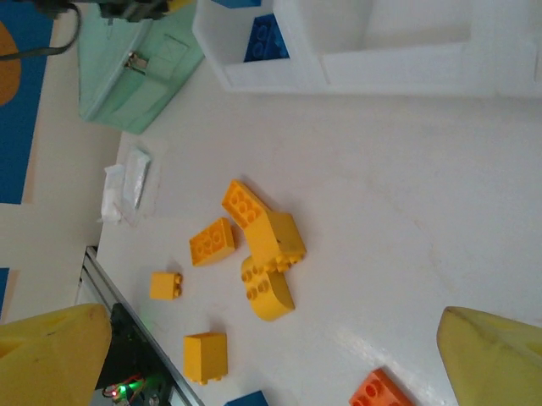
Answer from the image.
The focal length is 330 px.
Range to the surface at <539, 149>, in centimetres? 17.3 centimetres.
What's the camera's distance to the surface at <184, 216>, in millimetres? 425 millimetres.
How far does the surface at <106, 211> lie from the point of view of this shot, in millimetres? 611 millimetres.
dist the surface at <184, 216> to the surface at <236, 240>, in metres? 0.114 metres.
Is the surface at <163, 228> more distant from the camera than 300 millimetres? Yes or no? Yes.
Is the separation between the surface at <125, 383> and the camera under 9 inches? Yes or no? No.
